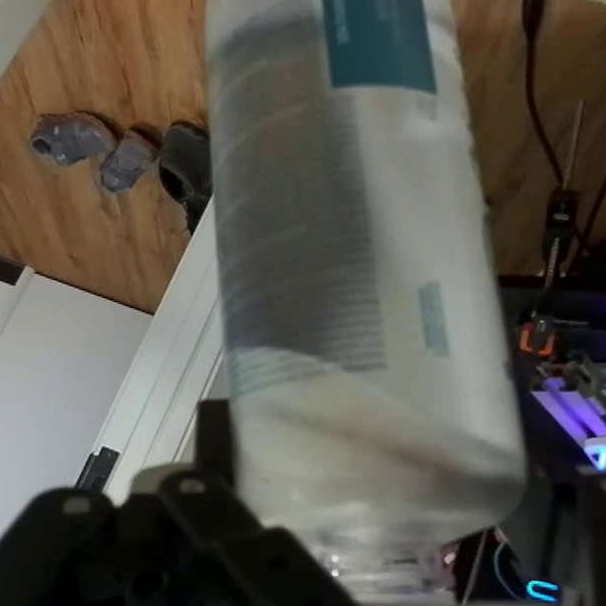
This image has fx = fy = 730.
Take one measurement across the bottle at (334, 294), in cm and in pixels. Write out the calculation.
Actual size ≈ 5.5 cm
Edges: (222, 305), (494, 280)
Apparent size = √((494 - 222)² + (305 - 280)²) = 273 px
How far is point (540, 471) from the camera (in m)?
0.134
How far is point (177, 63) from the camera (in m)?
1.770
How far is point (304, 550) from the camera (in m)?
0.097
